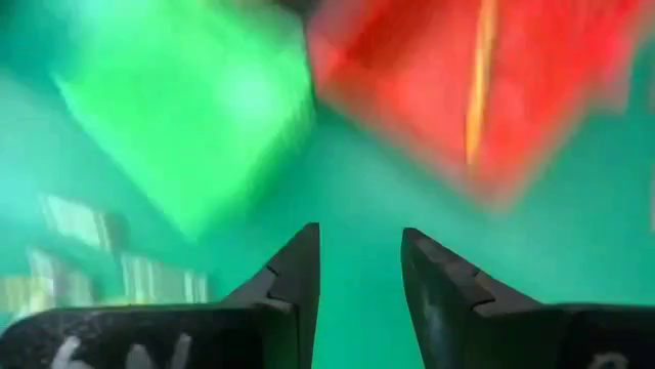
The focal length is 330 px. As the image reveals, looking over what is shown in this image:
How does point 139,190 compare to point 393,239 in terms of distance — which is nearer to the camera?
point 393,239

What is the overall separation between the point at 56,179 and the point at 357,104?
0.917ft

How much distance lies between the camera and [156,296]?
239mm

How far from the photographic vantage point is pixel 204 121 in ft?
0.812

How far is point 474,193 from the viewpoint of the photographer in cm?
18.5

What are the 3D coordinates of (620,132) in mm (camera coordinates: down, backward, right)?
(-27, -167, 147)

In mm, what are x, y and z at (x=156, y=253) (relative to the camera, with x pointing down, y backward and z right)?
(50, -246, -131)

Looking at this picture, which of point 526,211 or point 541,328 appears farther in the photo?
point 526,211

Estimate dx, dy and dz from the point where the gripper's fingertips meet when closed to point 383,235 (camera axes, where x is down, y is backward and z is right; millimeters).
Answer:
(10, -87, 20)

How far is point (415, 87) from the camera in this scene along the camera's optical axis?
0.663 feet

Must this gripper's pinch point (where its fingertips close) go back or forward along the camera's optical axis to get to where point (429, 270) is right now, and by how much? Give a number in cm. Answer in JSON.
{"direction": "back", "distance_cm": 3.0}

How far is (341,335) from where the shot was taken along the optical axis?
19.4 centimetres

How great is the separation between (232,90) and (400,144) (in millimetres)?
130

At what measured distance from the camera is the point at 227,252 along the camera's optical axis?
228 mm

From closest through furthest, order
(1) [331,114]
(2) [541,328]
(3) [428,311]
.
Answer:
(2) [541,328]
(3) [428,311]
(1) [331,114]

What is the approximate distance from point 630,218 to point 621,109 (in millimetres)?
56

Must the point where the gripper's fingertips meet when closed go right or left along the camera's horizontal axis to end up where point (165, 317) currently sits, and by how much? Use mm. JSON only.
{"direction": "left", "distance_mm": 29}

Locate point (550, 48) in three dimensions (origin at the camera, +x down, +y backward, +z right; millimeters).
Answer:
(-75, -180, 120)

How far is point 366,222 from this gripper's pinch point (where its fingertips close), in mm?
92

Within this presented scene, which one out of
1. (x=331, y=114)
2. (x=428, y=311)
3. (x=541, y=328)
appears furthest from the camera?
(x=331, y=114)

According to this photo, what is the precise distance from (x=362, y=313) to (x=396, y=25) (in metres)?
0.179

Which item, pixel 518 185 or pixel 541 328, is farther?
pixel 518 185

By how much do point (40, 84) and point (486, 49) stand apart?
0.399 m

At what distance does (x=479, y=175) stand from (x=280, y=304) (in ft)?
0.517

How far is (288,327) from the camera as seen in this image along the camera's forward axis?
0.200 ft

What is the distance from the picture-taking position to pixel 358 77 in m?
0.215

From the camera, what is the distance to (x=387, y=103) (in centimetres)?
20.7
